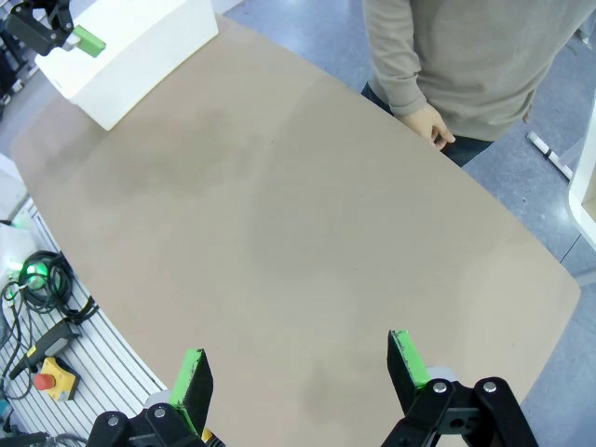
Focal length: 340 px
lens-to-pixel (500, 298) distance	48cm
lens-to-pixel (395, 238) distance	51cm
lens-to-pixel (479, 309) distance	48cm
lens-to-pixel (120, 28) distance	61cm
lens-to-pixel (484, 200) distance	52cm
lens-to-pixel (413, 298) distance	49cm
